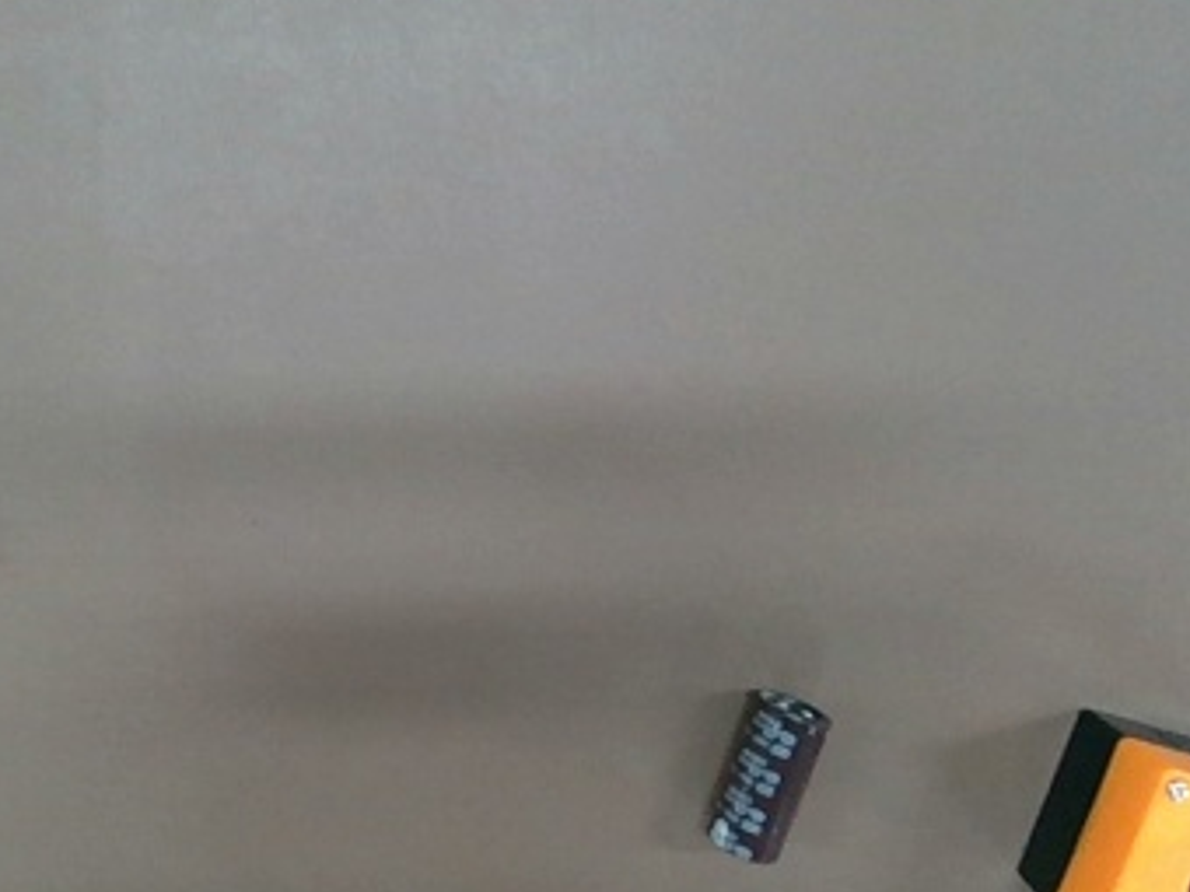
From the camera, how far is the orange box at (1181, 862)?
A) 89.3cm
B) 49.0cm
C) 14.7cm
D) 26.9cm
B
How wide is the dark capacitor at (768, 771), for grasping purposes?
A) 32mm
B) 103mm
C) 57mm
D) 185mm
A
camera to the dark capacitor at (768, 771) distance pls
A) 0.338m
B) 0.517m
B
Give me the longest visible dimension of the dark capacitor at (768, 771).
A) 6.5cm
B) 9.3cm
A
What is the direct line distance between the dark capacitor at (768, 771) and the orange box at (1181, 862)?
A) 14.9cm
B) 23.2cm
A
